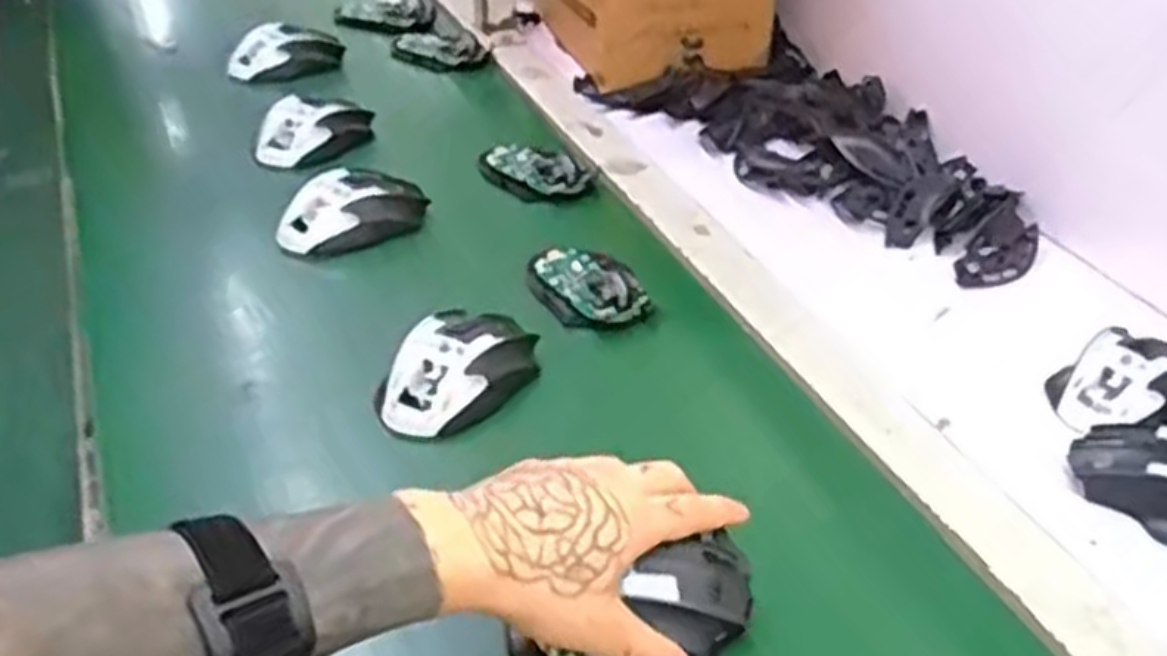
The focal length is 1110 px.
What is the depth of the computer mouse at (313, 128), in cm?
96.7
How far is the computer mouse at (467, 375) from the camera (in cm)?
68.2
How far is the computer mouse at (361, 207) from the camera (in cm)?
84.3
